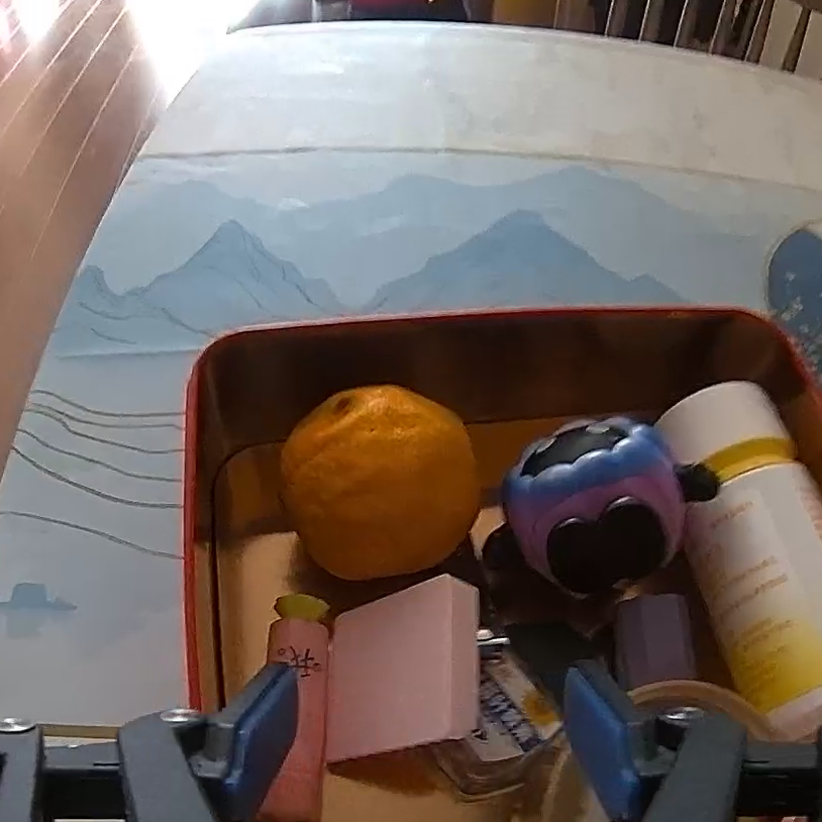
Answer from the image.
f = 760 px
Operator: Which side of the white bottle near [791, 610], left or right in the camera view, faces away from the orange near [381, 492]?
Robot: Right.
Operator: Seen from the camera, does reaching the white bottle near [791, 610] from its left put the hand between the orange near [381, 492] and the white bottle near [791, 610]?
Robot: Yes.
